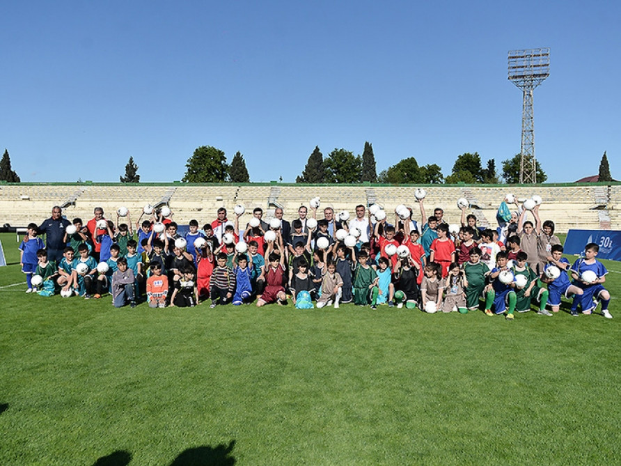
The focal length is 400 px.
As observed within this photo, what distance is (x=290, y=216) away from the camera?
31.7 meters

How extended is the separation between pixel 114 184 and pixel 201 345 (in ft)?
118

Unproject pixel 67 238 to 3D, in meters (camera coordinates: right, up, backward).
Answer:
(-5.52, -0.13, -9.05)

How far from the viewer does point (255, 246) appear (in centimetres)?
822

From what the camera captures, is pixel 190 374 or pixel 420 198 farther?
pixel 420 198

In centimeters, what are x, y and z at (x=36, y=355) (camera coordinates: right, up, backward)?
(-338, -151, -491)

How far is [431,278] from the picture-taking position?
7.33 m

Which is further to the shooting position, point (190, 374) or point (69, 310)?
point (69, 310)

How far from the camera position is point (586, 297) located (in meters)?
6.96

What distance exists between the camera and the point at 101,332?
19.2ft

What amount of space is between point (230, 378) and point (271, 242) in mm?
4110

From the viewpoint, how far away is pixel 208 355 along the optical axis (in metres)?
4.95

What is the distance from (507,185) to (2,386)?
123ft

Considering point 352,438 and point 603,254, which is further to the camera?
point 603,254

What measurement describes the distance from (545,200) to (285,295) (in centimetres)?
3226

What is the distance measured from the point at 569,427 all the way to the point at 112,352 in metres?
4.99

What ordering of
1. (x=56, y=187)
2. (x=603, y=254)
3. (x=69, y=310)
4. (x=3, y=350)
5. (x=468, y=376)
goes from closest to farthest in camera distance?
1. (x=468, y=376)
2. (x=3, y=350)
3. (x=69, y=310)
4. (x=603, y=254)
5. (x=56, y=187)

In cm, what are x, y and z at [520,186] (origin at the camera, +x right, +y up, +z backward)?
(1846, 410, -3500)

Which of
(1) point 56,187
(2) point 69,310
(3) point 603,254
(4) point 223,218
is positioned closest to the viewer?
(2) point 69,310

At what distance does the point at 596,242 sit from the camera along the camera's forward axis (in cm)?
1575

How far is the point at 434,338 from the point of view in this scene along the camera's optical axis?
5625 millimetres

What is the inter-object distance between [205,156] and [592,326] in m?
57.4

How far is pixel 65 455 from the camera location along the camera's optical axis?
2.95 m
